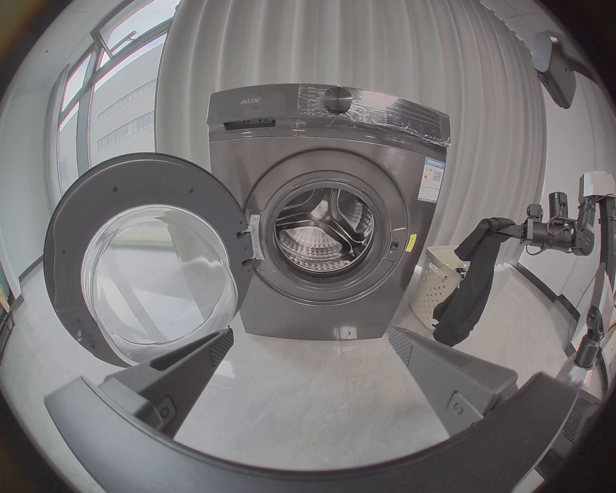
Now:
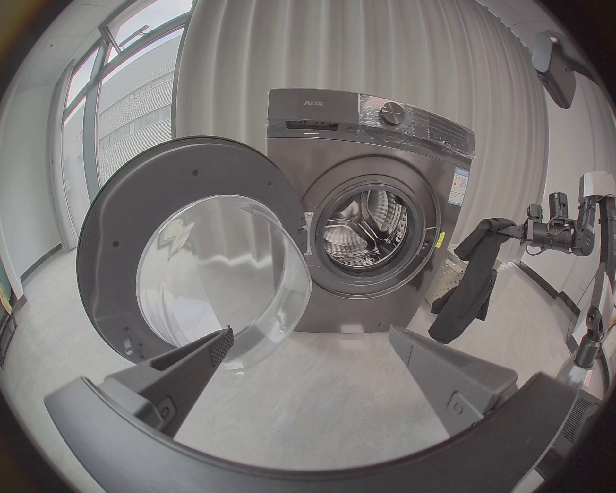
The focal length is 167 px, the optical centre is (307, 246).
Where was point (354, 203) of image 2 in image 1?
[324, 203]
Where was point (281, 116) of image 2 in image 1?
[220, 119]
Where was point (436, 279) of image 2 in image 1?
[417, 284]
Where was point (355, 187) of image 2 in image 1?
[301, 186]
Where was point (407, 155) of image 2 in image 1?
[361, 146]
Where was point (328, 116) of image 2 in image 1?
[266, 113]
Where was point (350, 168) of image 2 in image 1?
[294, 165]
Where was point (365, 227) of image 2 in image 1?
[337, 228]
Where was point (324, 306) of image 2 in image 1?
[286, 312]
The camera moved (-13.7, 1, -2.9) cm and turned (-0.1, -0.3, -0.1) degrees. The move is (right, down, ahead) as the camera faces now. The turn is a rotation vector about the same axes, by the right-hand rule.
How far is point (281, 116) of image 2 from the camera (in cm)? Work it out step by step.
In image 1: (220, 119)
Lens distortion: too large to triangulate
Estimated depth: about 32.2 cm
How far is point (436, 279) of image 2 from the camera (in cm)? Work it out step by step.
In image 1: (417, 284)
Lens distortion: too large to triangulate
Estimated depth: about 78.9 cm
